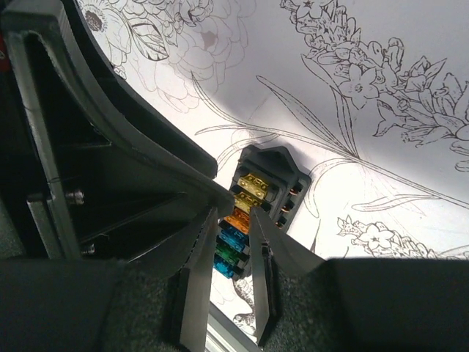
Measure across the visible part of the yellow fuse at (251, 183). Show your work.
Actual size ≈ 1.9 cm
Edges: (241, 177), (266, 193)
Size in the image = sqrt((266 - 241)^2 + (193 - 177)^2) = 30 px
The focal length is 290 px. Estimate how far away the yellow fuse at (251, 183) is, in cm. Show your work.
Depth = focal length * actual size / size in the image = 290 * 1.9 / 30 = 18.4 cm
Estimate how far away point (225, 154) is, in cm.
22.5
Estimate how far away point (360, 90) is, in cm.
15.9
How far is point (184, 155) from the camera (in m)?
0.17
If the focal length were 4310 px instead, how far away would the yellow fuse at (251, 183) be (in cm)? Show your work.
Depth = focal length * actual size / size in the image = 4310 * 1.9 / 30 = 273.0 cm
